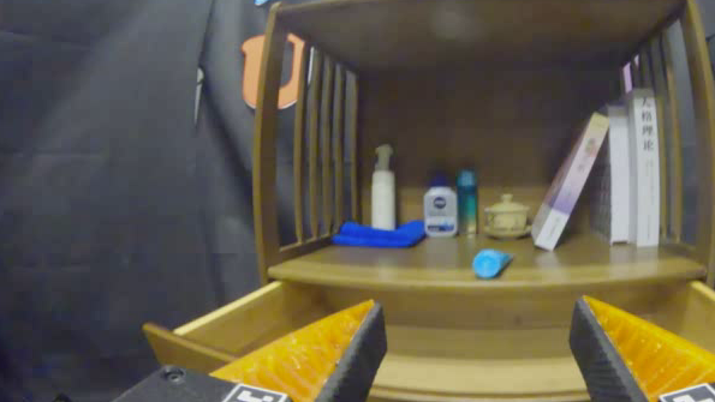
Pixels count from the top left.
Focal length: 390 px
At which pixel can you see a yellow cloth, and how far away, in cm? Yellow cloth not visible
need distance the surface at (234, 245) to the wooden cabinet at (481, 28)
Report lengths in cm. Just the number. 109.8
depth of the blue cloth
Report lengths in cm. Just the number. 64.4
